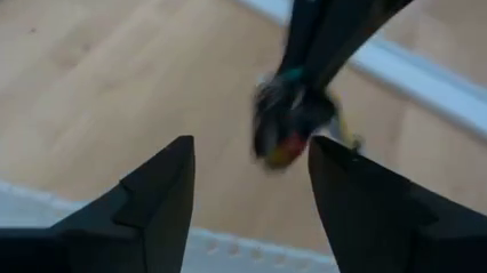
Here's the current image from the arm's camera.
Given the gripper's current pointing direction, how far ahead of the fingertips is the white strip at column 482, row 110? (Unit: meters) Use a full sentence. The remaining forward travel before the fingers are even with the white strip at column 482, row 110 is 0.217 m.
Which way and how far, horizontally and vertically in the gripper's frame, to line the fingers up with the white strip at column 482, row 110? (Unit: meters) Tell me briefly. It's 0.231 m right and 0.078 m down.
